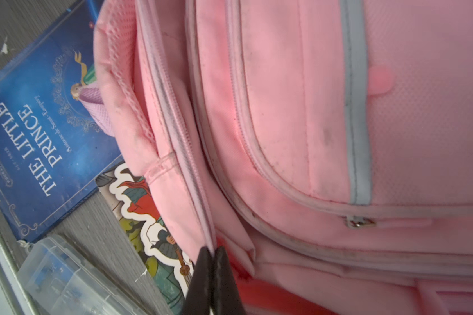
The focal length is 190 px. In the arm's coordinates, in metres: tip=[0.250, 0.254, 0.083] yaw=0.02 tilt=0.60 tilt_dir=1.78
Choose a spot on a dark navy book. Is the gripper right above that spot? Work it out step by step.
Dark navy book: pixel (36, 144)
Spot straight below the gripper: (228, 249)
Offset right in the picture ~ -0.189 m
Offset up in the picture ~ 0.061 m
Picture right, in the arm's axes = (cos(yaw), sin(yaw)) = (cos(0.02), sin(0.02)) = (1.000, 0.020)
Picture up, in the arm's axes = (-sin(yaw), cos(yaw)) = (-0.020, 1.000)
Move = offset right * picture right + offset up * picture up = -0.189 * (1.000, 0.020) + 0.061 * (-0.020, 1.000) = (-0.190, 0.057) m
New position = tip + move = (0.250, 0.254) + (-0.190, 0.057) = (0.060, 0.311) m
Distance to move = sqrt((-0.190)**2 + 0.057**2) = 0.198 m
Lined up (within 0.02 m)? 0.198 >= 0.02, so no
